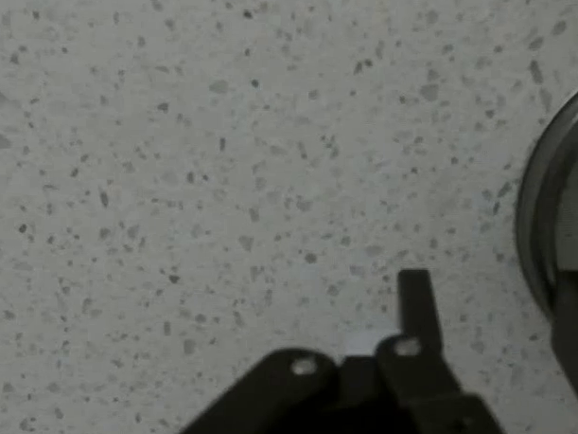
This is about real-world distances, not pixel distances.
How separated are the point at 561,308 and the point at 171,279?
4.07 inches

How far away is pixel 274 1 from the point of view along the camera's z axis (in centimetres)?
17.7

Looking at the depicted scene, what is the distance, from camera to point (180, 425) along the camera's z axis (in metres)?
0.205

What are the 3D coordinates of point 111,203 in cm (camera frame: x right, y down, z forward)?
(-4.7, -0.3, 19.3)

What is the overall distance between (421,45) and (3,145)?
11.2cm

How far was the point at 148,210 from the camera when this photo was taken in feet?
0.631

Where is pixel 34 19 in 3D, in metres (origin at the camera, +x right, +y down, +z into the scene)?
(-0.063, -0.049, 0.185)

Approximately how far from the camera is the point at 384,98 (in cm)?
17.9

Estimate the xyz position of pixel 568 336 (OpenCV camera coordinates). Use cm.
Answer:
(6.4, 2.8, 15.3)

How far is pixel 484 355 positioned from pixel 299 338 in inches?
2.07

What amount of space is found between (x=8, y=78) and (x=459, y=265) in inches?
5.02

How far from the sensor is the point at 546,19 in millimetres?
170

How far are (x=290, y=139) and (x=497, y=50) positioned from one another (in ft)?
0.188

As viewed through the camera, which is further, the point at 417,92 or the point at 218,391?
the point at 218,391

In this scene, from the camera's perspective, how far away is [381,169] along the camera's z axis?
0.599 feet

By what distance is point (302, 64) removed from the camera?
17.9 cm

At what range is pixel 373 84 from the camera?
17.8cm

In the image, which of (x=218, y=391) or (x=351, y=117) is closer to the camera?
(x=351, y=117)

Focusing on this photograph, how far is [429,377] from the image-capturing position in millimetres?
113

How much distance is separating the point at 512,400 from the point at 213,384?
0.086 m
